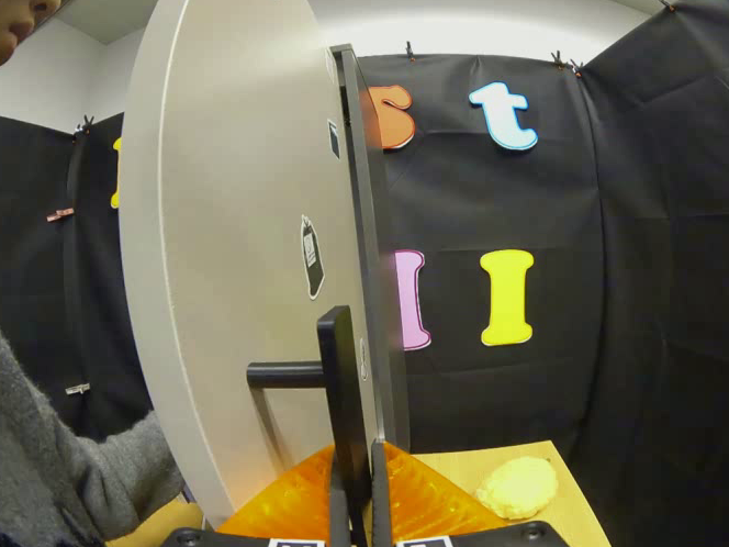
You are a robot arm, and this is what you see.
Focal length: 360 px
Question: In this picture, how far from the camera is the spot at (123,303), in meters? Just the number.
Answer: 0.924

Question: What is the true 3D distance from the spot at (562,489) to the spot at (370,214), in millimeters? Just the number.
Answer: 632

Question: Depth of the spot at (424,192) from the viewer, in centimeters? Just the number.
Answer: 84.3

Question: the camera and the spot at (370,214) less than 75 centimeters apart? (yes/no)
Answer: Yes.

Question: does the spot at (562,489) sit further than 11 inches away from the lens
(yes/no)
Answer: Yes.

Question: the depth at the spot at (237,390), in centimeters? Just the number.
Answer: 9.3

